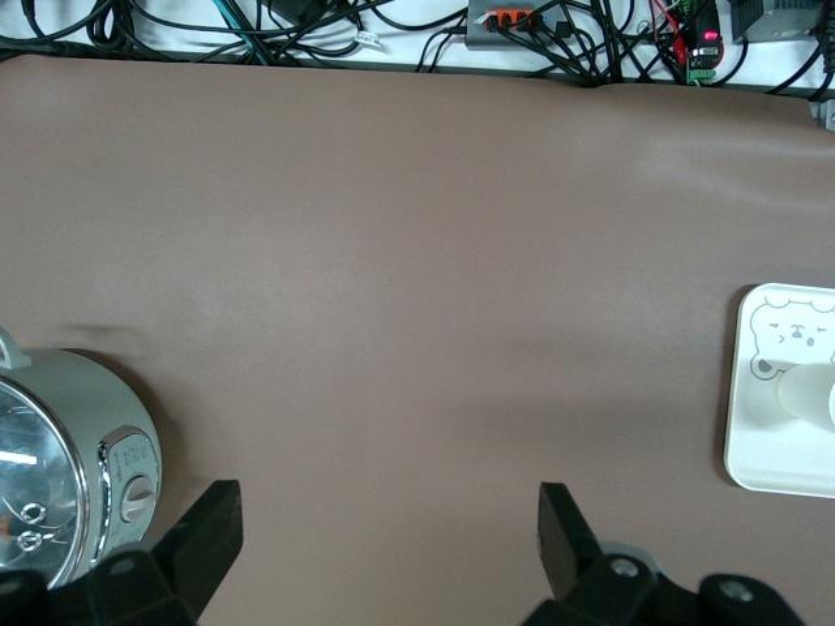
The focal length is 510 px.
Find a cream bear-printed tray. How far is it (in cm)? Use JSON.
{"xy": [778, 453], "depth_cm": 53.9}
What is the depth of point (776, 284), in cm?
53.5
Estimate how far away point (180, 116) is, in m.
0.548
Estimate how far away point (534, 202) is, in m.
0.545
